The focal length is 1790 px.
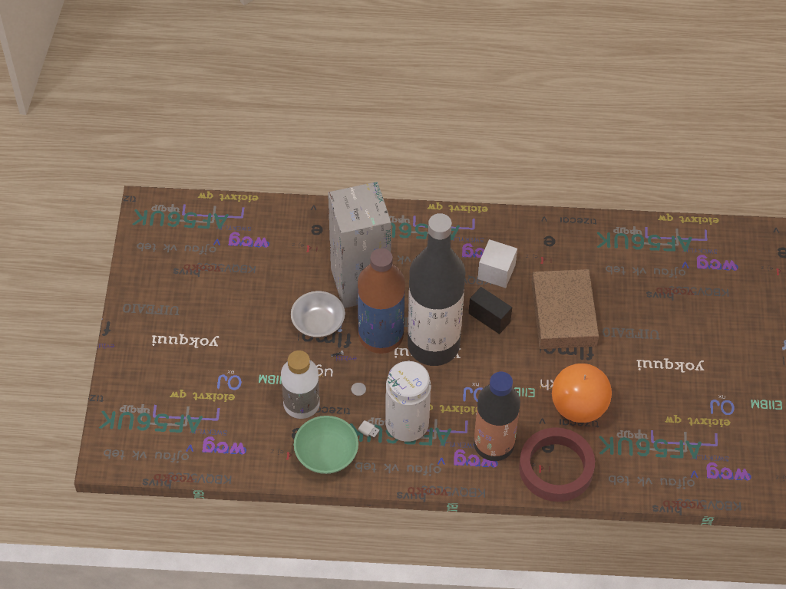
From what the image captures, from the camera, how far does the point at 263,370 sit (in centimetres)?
255.7

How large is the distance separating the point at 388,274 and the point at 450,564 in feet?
2.918

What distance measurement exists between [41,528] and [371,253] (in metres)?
1.023

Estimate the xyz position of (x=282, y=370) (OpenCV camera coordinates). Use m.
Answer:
(-0.151, 0.104, 2.458)

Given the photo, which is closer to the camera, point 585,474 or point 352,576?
point 352,576

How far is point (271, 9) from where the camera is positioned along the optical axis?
3.875 meters

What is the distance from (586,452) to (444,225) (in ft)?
1.280

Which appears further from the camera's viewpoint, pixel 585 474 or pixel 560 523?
pixel 560 523

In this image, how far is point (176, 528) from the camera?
319.9 centimetres

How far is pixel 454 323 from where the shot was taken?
248.7cm

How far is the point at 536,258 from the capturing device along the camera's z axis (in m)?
2.667

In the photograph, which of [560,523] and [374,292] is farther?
[560,523]

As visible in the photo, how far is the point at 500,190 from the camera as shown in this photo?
3614 millimetres

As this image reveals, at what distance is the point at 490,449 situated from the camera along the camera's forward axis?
245.4 centimetres

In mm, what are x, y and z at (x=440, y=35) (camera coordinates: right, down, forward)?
(103, -556, 3839)

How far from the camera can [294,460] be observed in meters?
2.479

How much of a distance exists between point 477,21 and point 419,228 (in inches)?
50.13

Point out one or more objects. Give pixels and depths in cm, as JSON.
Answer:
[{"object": "bowl", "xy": [325, 444], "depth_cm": 248.9}, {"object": "box", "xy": [564, 309], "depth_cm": 258.3}]
